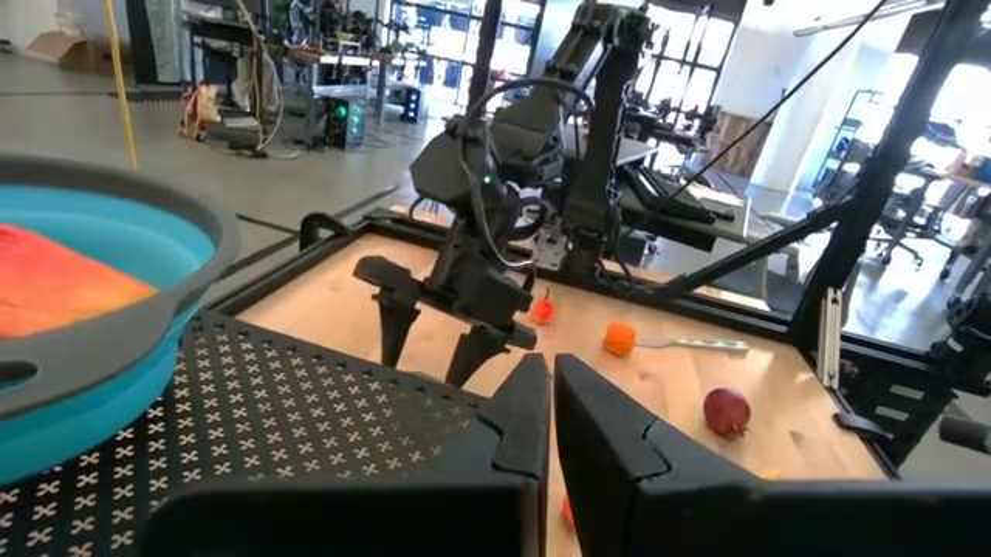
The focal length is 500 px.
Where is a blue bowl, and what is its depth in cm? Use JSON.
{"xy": [87, 370], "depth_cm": 13.5}
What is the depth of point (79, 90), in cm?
476.4
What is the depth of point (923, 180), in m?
4.34
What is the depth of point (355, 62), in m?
5.18
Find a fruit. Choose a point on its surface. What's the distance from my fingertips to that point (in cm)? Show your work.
Where the fingertips would meet: at (545, 371), depth ≈ 11.0 cm
Fruit: at (723, 407), depth ≈ 52.6 cm
Forward = object depth - fingertip depth = 52.6 - 11.0 = 41.6 cm
Right of the fingertips ≈ 22.7 cm
Down from the fingertips ≈ 11.2 cm
Total distance = √(forward² + right² + down²) = √(41.6² + 22.7² + 11.2²) = 48.7 cm
